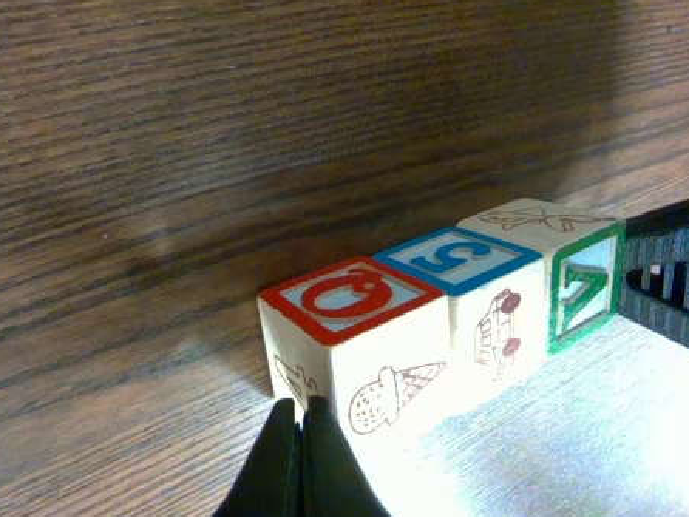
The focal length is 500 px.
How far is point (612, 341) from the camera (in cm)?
20.4
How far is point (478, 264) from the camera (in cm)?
11.4
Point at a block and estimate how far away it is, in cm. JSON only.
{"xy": [576, 236], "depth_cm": 12.1}
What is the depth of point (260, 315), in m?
0.114
